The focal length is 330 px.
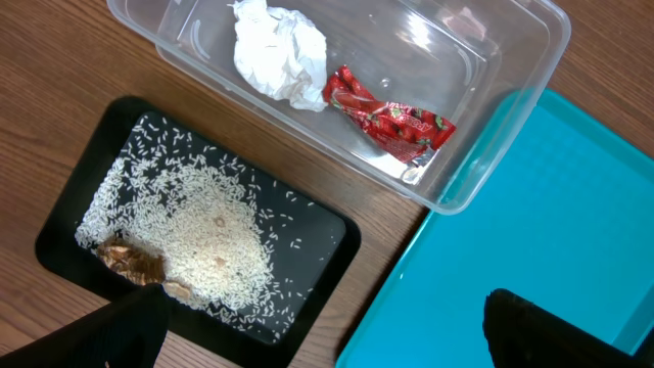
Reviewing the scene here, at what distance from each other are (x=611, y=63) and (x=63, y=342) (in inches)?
19.98

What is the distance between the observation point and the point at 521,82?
0.916 feet

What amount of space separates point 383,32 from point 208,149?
0.220 metres

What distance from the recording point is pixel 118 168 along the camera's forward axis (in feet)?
1.119

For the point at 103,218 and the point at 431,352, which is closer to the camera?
the point at 103,218

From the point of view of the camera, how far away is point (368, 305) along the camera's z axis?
1.235ft

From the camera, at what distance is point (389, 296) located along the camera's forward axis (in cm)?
37.4

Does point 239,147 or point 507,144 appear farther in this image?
point 239,147

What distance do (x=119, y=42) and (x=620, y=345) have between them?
657 mm

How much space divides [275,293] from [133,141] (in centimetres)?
21.9

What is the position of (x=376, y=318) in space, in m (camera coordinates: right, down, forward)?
(0.054, 0.151, 0.375)

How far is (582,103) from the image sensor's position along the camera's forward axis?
1.219 ft

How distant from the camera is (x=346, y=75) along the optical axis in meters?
0.337

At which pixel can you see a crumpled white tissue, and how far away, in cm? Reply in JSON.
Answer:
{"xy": [276, 51], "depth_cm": 30.3}

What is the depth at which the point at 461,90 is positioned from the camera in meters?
0.357

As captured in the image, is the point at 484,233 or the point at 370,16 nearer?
the point at 370,16

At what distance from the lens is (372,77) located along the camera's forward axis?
0.349 m

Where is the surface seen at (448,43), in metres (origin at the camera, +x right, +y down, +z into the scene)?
(0.127, -0.150, 0.351)
